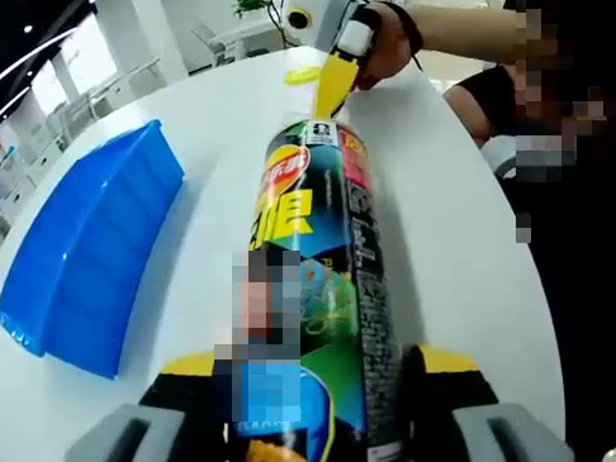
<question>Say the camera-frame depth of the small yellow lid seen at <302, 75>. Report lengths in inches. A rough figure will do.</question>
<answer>around 15 inches</answer>
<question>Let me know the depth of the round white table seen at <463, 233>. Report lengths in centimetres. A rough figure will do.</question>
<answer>around 16 centimetres</answer>
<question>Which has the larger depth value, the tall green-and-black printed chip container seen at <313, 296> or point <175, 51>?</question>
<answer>point <175, 51></answer>
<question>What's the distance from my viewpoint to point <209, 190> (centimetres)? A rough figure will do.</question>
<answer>around 24 centimetres</answer>
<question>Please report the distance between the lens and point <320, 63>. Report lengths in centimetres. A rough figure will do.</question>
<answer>around 43 centimetres</answer>
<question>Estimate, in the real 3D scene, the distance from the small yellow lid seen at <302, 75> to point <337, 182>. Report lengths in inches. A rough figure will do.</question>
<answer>around 14 inches</answer>
